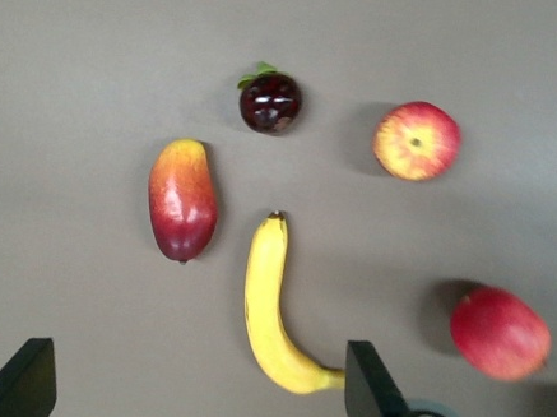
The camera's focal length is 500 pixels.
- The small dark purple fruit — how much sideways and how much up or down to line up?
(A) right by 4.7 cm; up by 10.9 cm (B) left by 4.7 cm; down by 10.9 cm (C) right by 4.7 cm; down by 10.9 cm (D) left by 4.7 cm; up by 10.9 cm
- A
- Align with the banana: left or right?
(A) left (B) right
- B
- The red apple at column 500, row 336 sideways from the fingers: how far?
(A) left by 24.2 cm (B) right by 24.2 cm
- B
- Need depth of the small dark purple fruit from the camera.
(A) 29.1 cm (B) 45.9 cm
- B
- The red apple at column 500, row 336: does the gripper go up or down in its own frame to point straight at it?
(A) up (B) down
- B
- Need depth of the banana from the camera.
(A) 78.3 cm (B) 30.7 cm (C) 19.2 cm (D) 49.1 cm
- D
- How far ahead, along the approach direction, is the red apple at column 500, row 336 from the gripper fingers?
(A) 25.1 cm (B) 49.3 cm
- A
